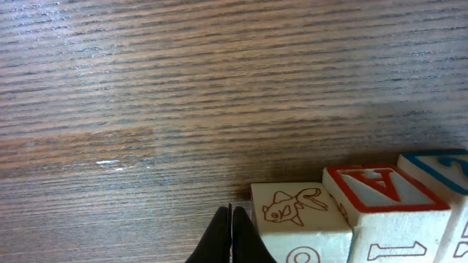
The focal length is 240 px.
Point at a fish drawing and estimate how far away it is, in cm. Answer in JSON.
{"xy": [281, 212], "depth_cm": 8.4}
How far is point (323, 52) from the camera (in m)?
0.084
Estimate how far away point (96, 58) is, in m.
0.084
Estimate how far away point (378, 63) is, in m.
0.085
